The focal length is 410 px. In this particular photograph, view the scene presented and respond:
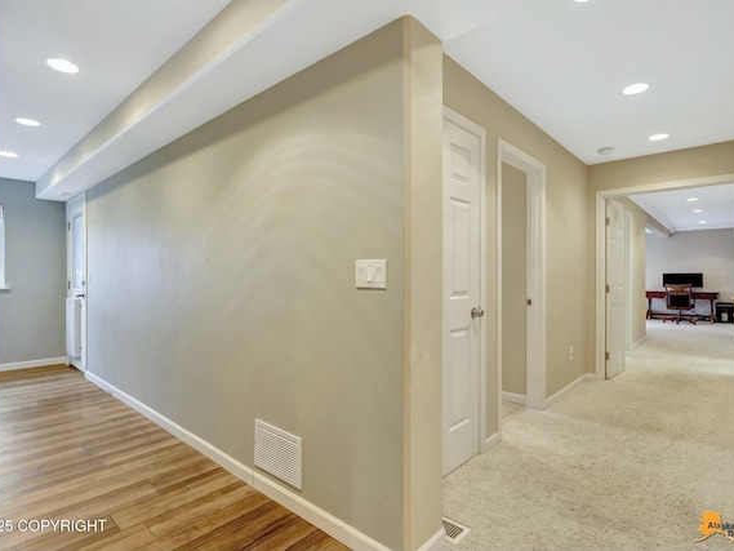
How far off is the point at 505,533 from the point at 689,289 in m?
11.5

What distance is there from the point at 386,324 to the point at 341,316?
269 millimetres

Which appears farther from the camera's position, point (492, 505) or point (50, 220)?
point (50, 220)

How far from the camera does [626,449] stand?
8.84 ft

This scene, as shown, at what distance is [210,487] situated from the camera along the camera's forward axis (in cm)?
235

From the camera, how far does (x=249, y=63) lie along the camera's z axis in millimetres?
2032

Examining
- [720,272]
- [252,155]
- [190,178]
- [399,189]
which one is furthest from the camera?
[720,272]

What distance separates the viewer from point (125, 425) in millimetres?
3352

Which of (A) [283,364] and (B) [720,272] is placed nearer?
(A) [283,364]

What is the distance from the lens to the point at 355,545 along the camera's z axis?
1.78 m

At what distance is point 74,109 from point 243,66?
1.92 metres

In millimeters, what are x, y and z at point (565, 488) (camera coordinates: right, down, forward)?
(1090, 1166, 2215)

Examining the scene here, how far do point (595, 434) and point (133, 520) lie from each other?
2967 mm

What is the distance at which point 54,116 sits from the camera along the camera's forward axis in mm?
3270

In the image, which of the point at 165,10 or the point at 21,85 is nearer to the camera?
the point at 165,10

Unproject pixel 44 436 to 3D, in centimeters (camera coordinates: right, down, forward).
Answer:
(-240, 120, 312)

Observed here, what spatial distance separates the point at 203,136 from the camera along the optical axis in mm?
2843

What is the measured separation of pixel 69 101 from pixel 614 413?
4.86 metres

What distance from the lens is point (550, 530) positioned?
1856 millimetres

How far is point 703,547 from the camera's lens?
5.68ft

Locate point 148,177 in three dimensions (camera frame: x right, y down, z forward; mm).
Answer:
(-1821, -821, 3482)

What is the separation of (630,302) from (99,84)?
734cm

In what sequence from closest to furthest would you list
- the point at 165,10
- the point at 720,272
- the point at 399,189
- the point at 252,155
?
the point at 399,189, the point at 165,10, the point at 252,155, the point at 720,272
